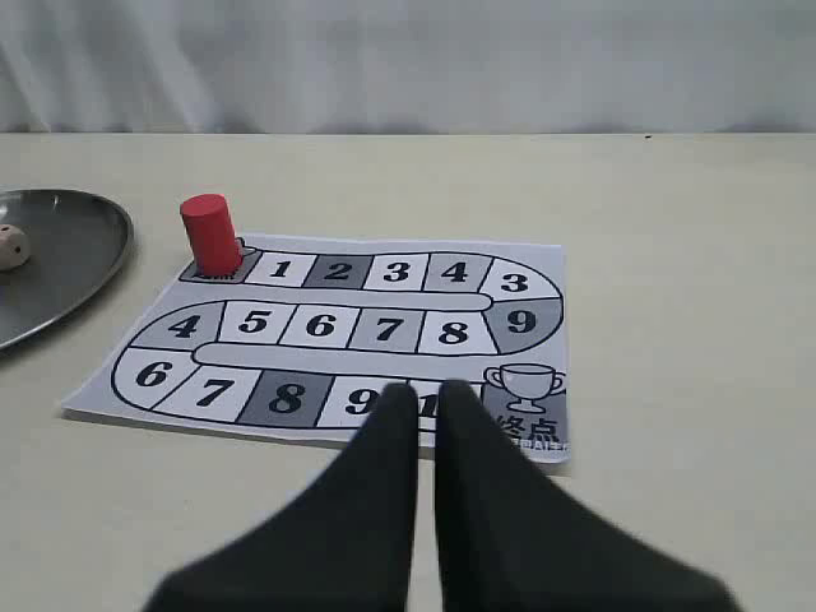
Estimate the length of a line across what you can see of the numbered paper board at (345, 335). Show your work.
Physical size: about 29.5 cm
Endpoints: (140, 318), (565, 355)
Apparent size = sqrt((565 - 140)^2 + (355 - 318)^2) = 427 px
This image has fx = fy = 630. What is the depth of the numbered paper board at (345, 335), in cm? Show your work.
Depth = focal length * physical size / apparent size = 630 * 29.5 / 427 = 43.5 cm
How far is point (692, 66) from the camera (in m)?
0.63
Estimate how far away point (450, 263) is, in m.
0.49
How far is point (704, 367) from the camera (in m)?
0.38
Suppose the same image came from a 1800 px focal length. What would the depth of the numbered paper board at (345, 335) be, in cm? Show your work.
Depth = focal length * physical size / apparent size = 1800 * 29.5 / 427 = 124.4 cm
